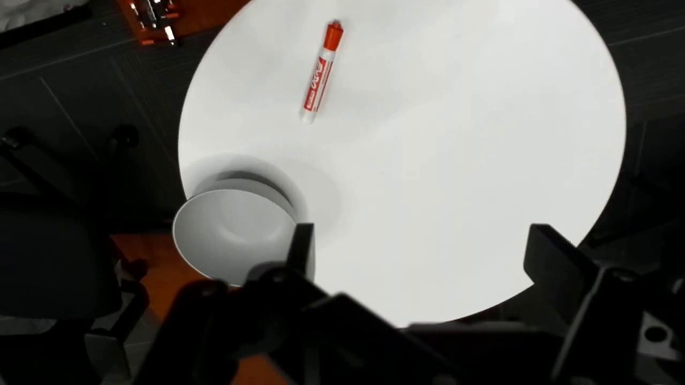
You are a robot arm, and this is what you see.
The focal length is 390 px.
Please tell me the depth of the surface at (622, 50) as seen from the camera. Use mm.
About 1176 mm.
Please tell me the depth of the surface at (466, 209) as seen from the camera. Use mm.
About 589 mm.
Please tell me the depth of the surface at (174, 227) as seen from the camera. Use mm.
About 533 mm.
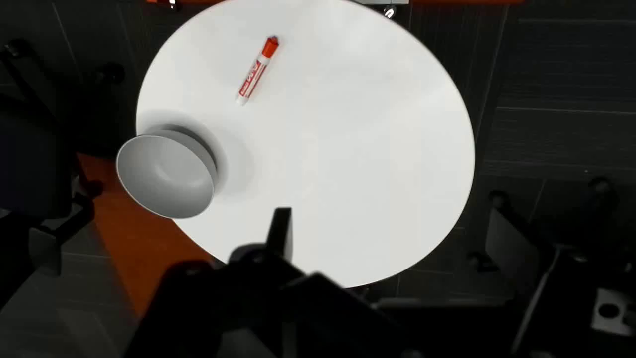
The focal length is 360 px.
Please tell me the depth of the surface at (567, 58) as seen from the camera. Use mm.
About 1194 mm.
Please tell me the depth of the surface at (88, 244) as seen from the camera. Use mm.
About 1925 mm.
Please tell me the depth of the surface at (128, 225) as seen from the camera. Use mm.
About 1803 mm.
